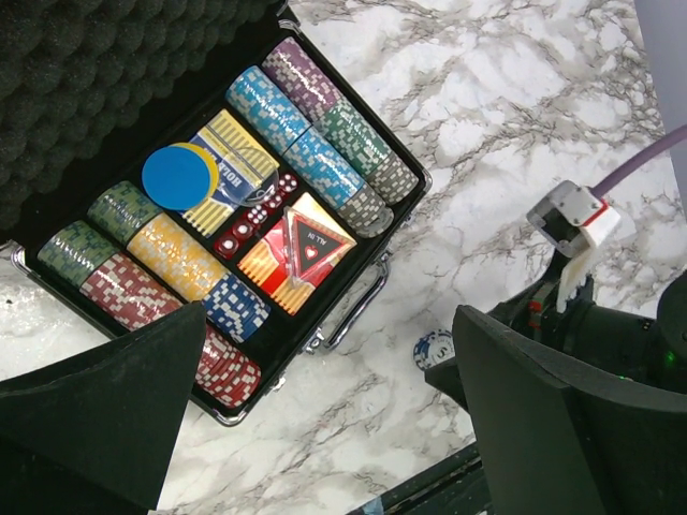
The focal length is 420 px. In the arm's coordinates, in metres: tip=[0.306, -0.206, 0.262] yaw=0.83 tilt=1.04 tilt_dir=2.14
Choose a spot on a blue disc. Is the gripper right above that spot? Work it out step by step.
Blue disc: pixel (175, 172)
Going straight down, the gripper lands at: (237, 311)
Gap right in the image ≈ -0.049 m
Gap up in the image ≈ 0.108 m
Image right, in the arm's axes = (cos(yaw), sin(yaw)) = (cos(0.83), sin(0.83)) = (0.675, 0.738)
Image up, in the arm's axes = (-sin(yaw), cos(yaw)) = (-0.738, 0.675)
Move = gap right × image right + gap up × image up = -0.049 × (0.675, 0.738) + 0.108 × (-0.738, 0.675) = (-0.113, 0.037) m
Target = tip + move = (0.306, -0.206) + (-0.113, 0.037) = (0.193, -0.169) m
Length of the move = √((-0.113)² + 0.037²) = 0.119 m
Lined up (within 0.02 m)? 0.119 ≥ 0.02, so no
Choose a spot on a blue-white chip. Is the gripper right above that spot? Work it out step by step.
Blue-white chip: pixel (433, 349)
Going straight down, the gripper lands at: (237, 311)
Gap right in the image ≈ 0.201 m
Gap up in the image ≈ -0.039 m
Image right, in the arm's axes = (cos(yaw), sin(yaw)) = (cos(0.83), sin(0.83)) = (0.675, 0.738)
Image up, in the arm's axes = (-sin(yaw), cos(yaw)) = (-0.738, 0.675)
Move = gap right × image right + gap up × image up = 0.201 × (0.675, 0.738) + (-0.039) × (-0.738, 0.675) = (0.164, 0.122) m
Target = tip + move = (0.306, -0.206) + (0.164, 0.122) = (0.470, -0.084) m
Length of the move = √(0.164² + 0.122²) = 0.204 m
Lined up (within 0.02 m)? 0.204 ≥ 0.02, so no
